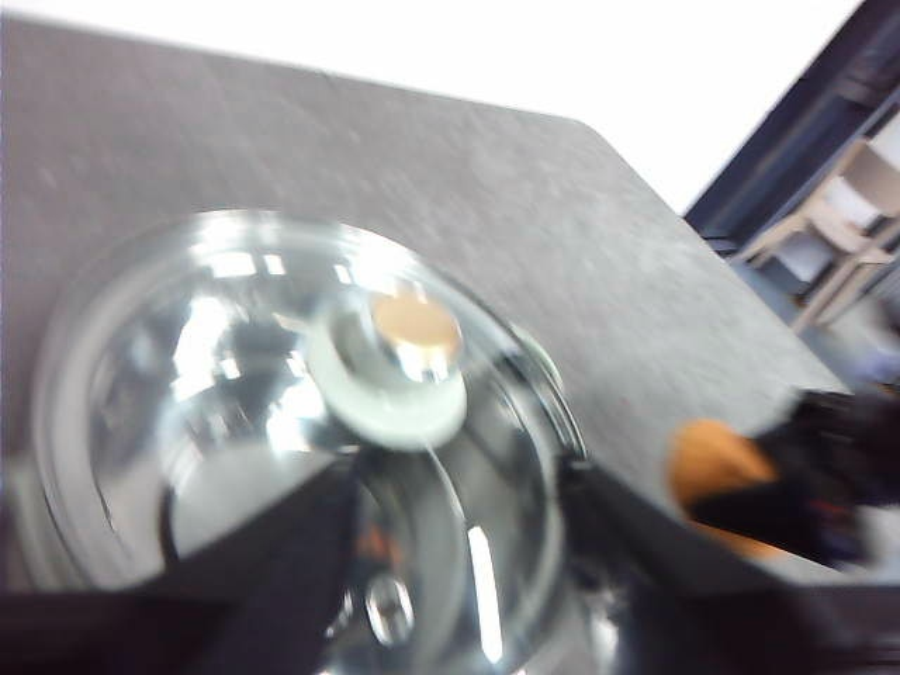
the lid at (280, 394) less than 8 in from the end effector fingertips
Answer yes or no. no
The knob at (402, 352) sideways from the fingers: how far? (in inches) left: 0.8 in
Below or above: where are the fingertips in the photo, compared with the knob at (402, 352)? below
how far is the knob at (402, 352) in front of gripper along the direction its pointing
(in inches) 4.2 in
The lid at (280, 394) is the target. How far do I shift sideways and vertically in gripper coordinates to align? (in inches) left: 4.1 in and down: 3.4 in
